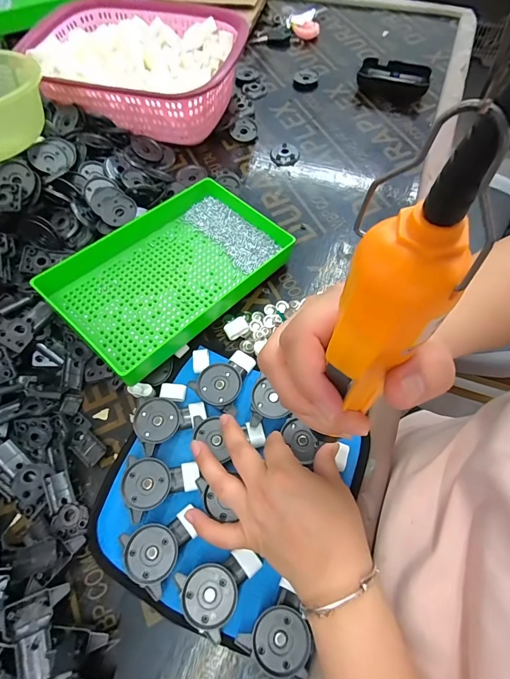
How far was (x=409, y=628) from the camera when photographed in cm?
24.1

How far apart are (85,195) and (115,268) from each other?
11.6 cm

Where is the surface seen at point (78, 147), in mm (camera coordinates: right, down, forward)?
(-227, -247, 473)

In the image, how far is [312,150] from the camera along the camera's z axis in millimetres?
531

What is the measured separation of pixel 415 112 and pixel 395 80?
6.6 centimetres

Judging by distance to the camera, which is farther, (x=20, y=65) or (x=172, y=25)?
(x=172, y=25)

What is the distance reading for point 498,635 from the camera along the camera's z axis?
0.183 m

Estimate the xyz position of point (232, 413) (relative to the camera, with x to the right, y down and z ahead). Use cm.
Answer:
(-2.2, 7.3, 34.7)

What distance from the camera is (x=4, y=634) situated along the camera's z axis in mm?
259

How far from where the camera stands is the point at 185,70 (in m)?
0.572

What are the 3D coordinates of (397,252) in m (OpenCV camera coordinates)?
(0.042, -0.025, 0.105)

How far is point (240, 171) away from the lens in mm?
515

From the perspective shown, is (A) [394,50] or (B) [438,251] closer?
(B) [438,251]

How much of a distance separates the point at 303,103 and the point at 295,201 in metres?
0.213

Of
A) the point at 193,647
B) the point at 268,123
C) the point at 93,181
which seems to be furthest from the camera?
the point at 268,123

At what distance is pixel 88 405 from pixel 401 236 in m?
0.359

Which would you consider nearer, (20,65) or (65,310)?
(65,310)

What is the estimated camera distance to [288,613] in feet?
0.856

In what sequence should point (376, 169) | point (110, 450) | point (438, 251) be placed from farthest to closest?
point (376, 169)
point (110, 450)
point (438, 251)

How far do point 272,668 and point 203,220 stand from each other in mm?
444

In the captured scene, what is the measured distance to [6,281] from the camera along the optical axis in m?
0.392

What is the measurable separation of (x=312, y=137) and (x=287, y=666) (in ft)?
2.034

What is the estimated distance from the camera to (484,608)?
198mm
